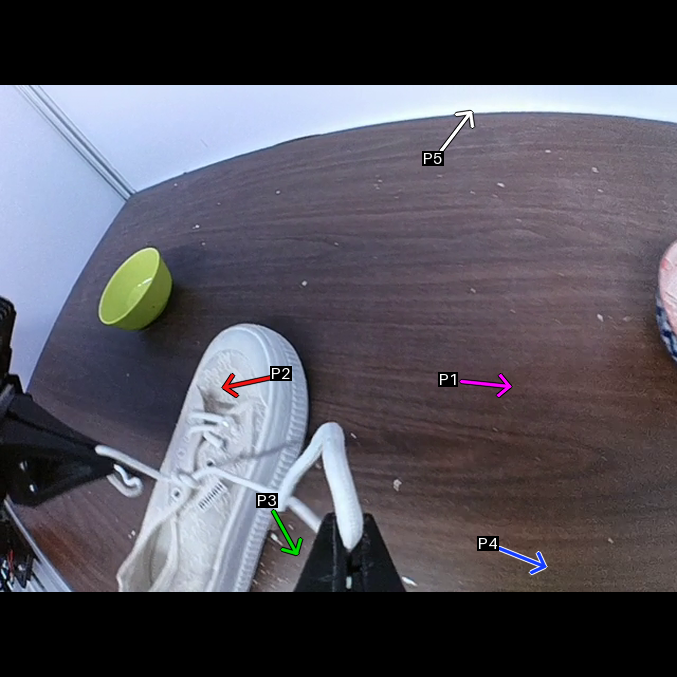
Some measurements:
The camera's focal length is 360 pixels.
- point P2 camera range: 26.7 cm
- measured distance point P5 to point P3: 54.7 cm
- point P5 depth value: 41.2 cm
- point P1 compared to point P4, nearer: point P4
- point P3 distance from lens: 22.6 cm
